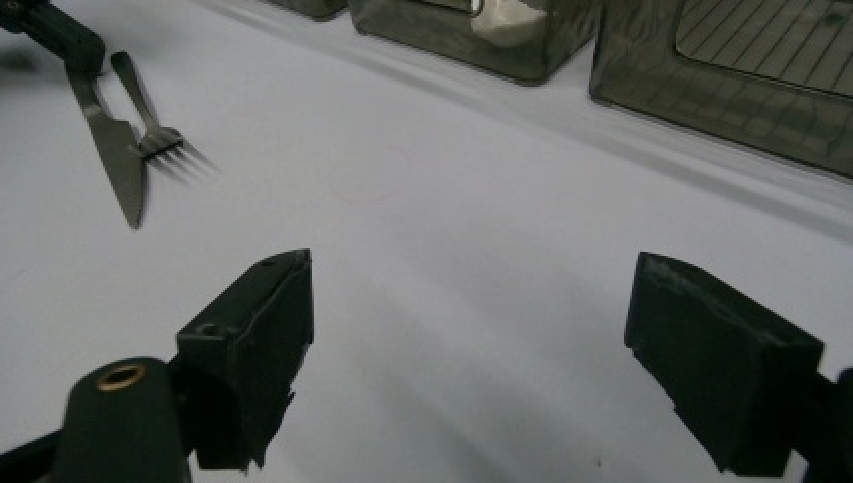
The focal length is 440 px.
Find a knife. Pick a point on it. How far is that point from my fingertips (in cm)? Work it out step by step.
Where the fingertips would meet: pixel (460, 274), depth ≈ 11.2 cm
Knife: pixel (113, 135), depth ≈ 25.3 cm
Forward = object depth − fingertip depth = 25.3 − 11.2 = 14.1 cm
Right of the fingertips ≈ -19.1 cm
Down from the fingertips ≈ -7.1 cm
Total distance = √(forward² + right² + down²) = √(14.1² + (-19.1)² + (-7.1)²) = 24.8 cm
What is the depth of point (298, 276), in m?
0.09
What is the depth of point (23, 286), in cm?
19.0
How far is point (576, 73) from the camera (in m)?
0.23
